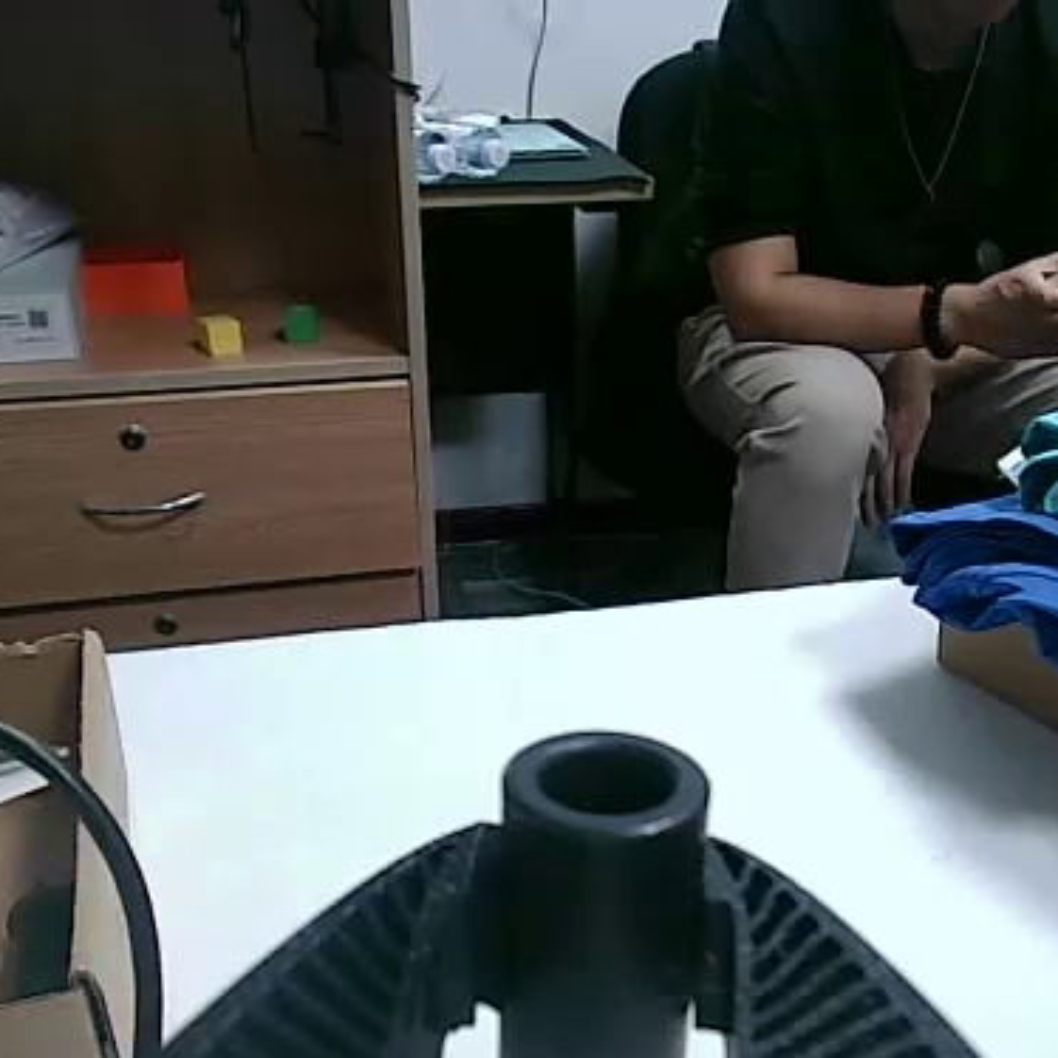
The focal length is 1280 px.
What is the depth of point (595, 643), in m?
0.444
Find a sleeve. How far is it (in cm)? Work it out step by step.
Pixel: (598, 949)
Endpoints: (494, 937), (703, 943)
Size in pixels = √((703 - 494)² + (943 - 937)²) = 209 px
Real size ≈ 2.1 cm
Distance = focal length × real size / size in pixels = 1280 × 2.1 / 209 = 12.9 cm
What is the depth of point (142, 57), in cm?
113.5
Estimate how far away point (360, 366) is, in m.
1.043
